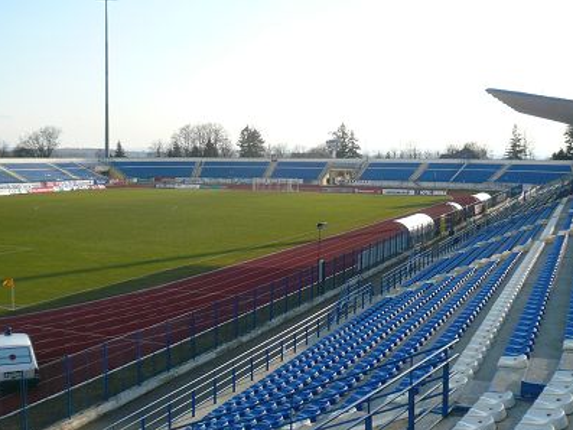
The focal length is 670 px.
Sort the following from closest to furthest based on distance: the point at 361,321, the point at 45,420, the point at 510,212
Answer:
the point at 45,420 < the point at 361,321 < the point at 510,212

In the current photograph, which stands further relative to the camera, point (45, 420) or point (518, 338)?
point (45, 420)

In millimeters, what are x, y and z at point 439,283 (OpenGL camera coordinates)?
(4628, -2072, -20970)

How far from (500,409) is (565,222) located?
2325 cm

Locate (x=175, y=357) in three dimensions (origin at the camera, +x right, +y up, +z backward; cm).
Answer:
(-307, -391, -1860)

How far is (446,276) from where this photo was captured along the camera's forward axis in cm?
2217

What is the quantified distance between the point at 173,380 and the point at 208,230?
28.7m

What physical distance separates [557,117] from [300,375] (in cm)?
3886

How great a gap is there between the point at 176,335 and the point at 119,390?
15.2ft

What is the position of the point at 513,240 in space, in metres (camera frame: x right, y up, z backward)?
(8.90, -0.98, -27.33)

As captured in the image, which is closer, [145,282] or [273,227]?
[145,282]

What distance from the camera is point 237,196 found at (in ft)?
253

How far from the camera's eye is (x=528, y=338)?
10726 millimetres

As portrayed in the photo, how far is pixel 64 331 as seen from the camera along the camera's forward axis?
21216 millimetres

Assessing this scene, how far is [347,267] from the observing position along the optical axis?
30553 mm

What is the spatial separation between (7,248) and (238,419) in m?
29.7

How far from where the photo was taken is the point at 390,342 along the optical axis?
45.5 ft

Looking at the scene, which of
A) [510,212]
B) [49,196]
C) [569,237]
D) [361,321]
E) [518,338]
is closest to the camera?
[518,338]

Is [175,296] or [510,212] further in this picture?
[510,212]

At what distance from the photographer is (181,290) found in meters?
27.2

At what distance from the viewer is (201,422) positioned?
1145 cm

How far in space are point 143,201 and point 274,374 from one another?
187 feet

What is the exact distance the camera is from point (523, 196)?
54.2 m
